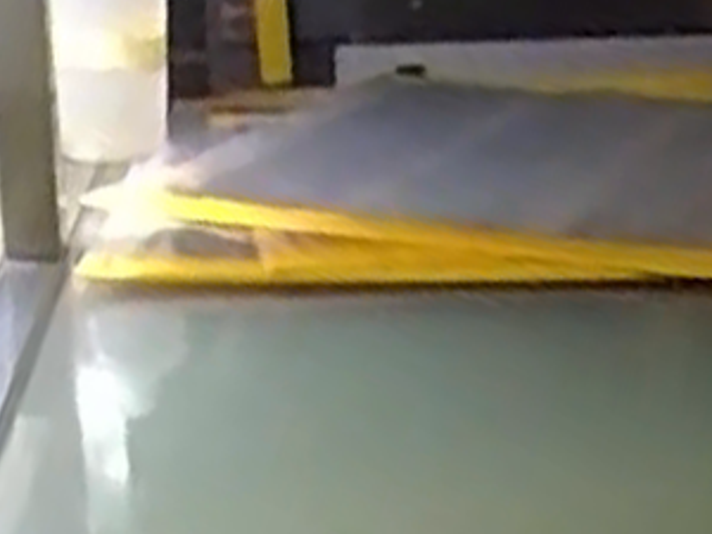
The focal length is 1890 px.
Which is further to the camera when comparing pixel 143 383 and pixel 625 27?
pixel 625 27

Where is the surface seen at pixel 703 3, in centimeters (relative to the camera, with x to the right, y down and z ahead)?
(37.1, -28.1, 201.0)

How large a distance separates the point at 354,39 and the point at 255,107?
86.1cm

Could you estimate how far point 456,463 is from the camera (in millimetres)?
1024

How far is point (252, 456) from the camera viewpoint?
1190mm

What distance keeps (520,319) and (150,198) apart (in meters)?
0.226

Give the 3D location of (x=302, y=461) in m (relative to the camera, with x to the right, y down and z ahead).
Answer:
(-0.031, 0.113, 1.110)

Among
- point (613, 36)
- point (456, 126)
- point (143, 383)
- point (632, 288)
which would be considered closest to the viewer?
point (632, 288)

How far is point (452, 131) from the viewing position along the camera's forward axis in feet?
3.604

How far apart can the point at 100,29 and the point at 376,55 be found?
93.8cm

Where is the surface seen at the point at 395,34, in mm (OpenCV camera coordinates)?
(41, -244, 1978)

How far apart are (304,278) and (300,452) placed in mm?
229

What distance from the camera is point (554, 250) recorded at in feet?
3.002

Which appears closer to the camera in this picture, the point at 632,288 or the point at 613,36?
the point at 632,288

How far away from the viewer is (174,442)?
1283mm

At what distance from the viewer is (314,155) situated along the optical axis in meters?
1.155

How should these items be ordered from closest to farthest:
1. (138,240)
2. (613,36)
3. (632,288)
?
(632,288) < (138,240) < (613,36)

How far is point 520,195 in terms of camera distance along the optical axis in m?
1.072

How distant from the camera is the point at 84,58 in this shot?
109.6cm

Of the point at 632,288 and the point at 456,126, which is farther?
the point at 456,126

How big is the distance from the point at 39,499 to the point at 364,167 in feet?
0.908

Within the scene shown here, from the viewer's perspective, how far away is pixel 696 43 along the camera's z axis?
2.032 m

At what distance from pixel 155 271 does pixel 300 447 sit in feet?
0.604
